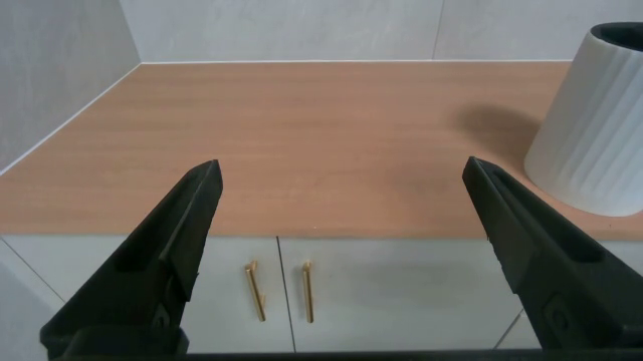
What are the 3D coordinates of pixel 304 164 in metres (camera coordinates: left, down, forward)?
(0.023, -0.031, 0.507)

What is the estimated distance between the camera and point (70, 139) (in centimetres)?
57.1

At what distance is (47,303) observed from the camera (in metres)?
0.544

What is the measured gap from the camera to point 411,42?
2.776 feet

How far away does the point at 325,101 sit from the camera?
686 millimetres

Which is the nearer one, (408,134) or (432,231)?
(432,231)

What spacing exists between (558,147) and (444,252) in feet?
0.661

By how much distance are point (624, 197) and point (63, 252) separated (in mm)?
740

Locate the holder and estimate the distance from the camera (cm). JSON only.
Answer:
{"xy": [598, 119], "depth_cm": 37.1}

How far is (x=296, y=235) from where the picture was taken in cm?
40.4

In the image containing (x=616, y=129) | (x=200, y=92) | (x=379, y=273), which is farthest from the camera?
(x=200, y=92)

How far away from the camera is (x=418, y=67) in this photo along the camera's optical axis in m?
0.845

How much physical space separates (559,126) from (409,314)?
377 mm

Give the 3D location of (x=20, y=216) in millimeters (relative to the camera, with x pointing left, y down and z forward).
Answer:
(397, 41, 426)

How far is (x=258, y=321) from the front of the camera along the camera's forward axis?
0.598 metres

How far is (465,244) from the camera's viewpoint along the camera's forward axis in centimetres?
42.8

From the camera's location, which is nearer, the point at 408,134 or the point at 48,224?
the point at 48,224

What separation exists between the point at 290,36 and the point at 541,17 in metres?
0.632
